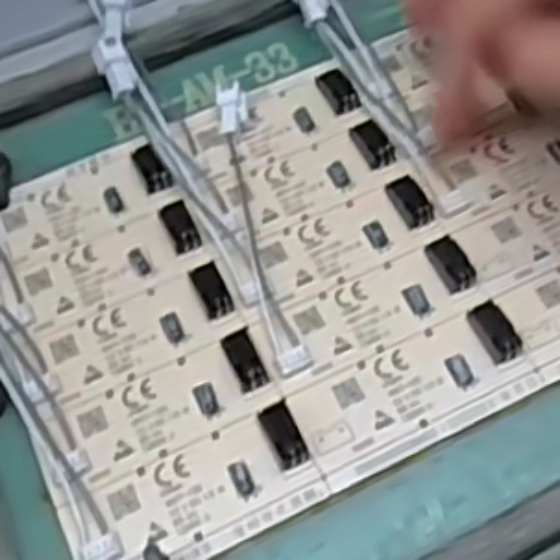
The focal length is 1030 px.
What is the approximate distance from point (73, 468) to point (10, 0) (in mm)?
165

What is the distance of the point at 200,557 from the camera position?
0.881 ft

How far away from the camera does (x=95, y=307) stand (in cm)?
30.3

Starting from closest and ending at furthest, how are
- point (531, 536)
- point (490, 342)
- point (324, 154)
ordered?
point (531, 536) → point (490, 342) → point (324, 154)

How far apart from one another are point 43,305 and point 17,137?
2.35 inches

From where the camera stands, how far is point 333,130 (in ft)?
1.07

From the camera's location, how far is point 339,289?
0.30 metres

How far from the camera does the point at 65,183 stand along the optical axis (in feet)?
1.06

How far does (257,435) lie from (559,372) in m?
0.08

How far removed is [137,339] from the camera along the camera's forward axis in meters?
0.30

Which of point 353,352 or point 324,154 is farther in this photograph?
point 324,154

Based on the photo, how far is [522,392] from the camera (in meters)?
0.28

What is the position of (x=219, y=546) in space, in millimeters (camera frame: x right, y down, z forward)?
(-15, 67, 269)

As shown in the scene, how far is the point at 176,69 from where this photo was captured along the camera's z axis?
345mm

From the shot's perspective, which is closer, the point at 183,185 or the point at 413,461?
the point at 413,461

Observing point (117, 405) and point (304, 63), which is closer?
point (117, 405)

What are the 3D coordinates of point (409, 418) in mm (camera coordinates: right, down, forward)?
(35, 37, 281)

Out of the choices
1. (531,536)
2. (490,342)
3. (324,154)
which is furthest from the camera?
(324,154)

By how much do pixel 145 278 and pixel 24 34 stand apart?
0.10 metres

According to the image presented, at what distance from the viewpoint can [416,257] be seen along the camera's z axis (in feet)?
0.99

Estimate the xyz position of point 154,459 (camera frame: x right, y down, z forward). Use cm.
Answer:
(-3.3, 4.7, 28.1)

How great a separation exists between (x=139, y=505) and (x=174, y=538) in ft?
0.04
